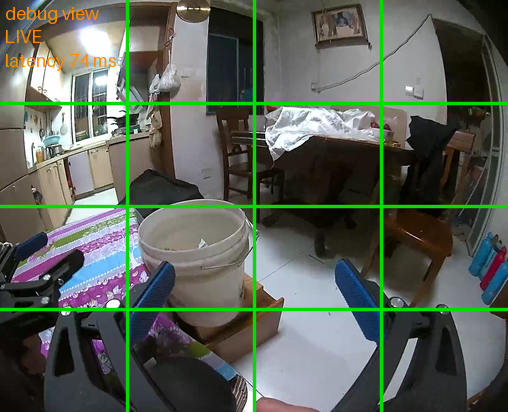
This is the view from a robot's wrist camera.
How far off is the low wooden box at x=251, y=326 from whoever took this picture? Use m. 0.52 m
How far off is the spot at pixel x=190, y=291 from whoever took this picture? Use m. 0.34 m
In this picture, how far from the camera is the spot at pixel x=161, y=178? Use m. 1.51 m
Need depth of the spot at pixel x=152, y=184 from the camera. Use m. 1.43 m
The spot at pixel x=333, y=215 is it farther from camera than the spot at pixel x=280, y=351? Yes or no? yes
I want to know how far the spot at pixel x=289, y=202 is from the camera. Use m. 1.48 m
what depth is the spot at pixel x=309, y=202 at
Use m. 1.36 m
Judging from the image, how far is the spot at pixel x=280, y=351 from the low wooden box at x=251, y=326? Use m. 0.26 m
